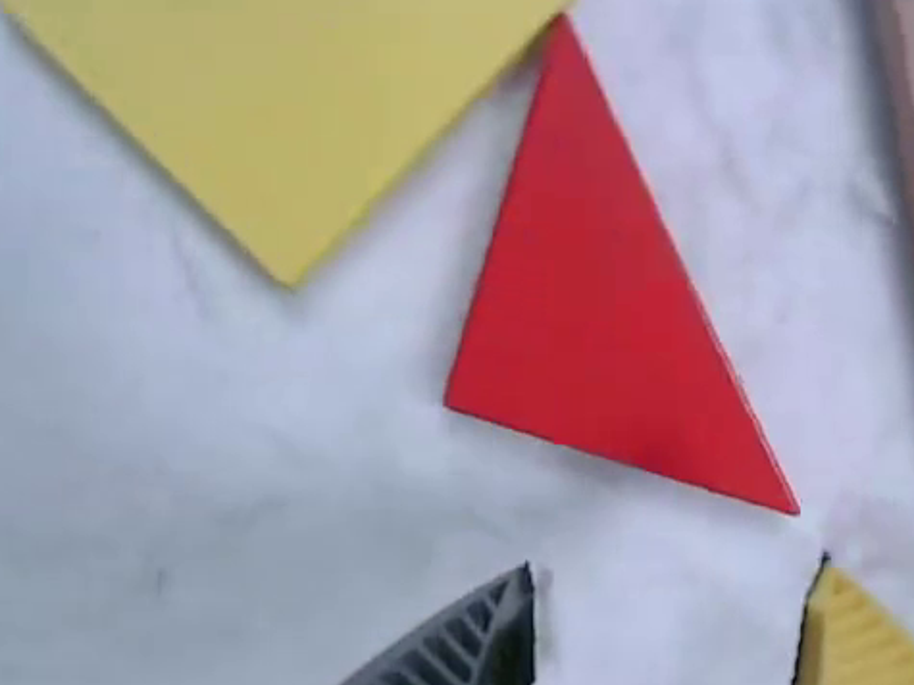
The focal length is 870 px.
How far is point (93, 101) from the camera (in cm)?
15.4
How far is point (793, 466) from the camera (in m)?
0.166
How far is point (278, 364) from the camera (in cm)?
16.4
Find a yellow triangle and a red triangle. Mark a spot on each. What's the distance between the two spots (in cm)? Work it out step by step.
Yellow triangle: at (287, 99), depth ≈ 14.6 cm
Red triangle: at (591, 353), depth ≈ 15.3 cm
Gap in the image plane ≈ 6.6 cm
Depth gap = 15.3 − 14.6 = 0.7 cm
Straight-line distance = √(gap in the image plane² + depth gap²) = √(6.6² + 0.7²) = 6.6 cm
